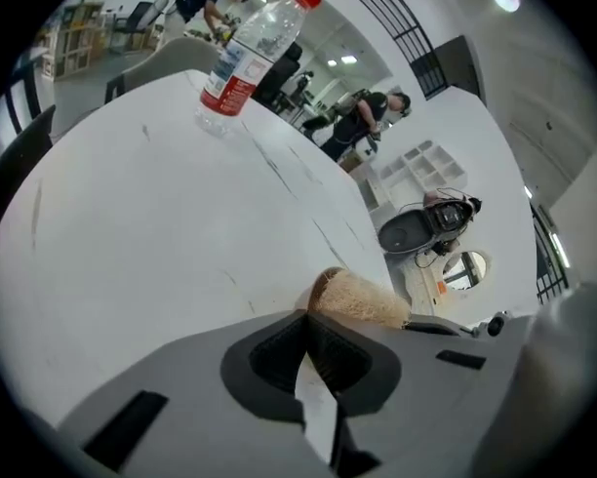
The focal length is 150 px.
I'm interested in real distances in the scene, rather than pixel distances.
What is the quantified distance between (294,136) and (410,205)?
220.9cm

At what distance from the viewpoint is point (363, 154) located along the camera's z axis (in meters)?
2.530

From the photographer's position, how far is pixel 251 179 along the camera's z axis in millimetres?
190

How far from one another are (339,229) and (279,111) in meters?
1.664

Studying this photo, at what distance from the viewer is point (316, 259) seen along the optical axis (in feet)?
0.692

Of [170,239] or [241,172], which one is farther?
[241,172]

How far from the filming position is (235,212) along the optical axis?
0.154 metres

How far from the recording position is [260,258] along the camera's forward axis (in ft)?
0.500

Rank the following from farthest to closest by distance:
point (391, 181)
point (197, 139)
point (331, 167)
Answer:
point (391, 181), point (331, 167), point (197, 139)

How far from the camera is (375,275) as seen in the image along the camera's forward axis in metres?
0.336

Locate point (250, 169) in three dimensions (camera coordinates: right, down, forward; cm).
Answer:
(-7.0, -10.1, 19.6)

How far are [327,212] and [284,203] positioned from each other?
115 millimetres

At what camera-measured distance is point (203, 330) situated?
9.0 centimetres

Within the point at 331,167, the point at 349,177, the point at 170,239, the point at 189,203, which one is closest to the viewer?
the point at 170,239

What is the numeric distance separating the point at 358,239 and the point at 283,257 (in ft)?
0.805

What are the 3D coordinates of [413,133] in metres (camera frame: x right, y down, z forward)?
(2.153, -2.015, 1.968)

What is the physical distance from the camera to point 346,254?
279 millimetres

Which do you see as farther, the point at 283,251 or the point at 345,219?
the point at 345,219

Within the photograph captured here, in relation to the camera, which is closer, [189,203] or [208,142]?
[189,203]

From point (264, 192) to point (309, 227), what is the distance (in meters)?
0.087

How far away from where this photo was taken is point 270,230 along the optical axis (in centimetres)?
17.7

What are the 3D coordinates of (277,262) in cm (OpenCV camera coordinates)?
(-2.4, 2.7, 16.4)

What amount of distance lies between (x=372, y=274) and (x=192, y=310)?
0.351 metres
